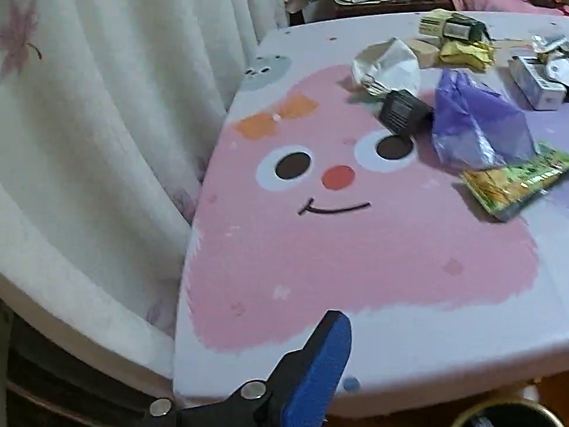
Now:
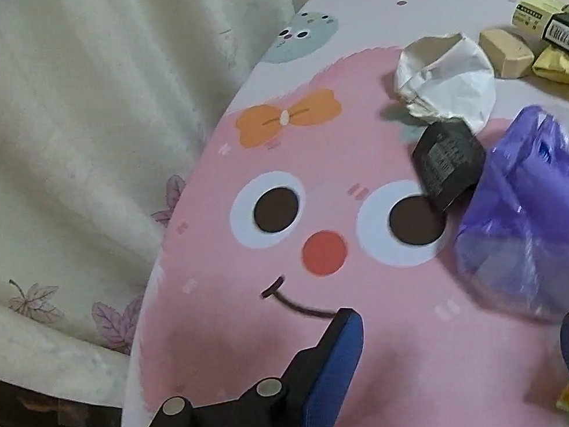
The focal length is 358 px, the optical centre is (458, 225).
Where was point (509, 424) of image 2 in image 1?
[497, 236]
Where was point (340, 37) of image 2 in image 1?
[296, 66]
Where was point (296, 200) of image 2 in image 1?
[307, 156]
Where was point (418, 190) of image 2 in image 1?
[390, 133]
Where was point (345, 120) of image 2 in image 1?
[323, 109]
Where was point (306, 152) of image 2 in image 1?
[302, 131]
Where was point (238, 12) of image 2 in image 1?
[207, 60]
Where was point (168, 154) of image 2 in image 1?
[173, 169]
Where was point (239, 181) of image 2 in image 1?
[255, 158]
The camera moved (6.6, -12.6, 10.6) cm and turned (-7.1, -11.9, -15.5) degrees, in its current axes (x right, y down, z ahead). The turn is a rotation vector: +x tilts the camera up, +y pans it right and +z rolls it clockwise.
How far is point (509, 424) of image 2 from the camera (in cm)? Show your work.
In image 1: (497, 236)
Lens distortion: too large to triangulate
Estimated depth ≈ 18.4 cm
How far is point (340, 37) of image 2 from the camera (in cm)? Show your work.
In image 1: (296, 66)
Lens distortion: too large to triangulate
Estimated depth ≈ 35.4 cm
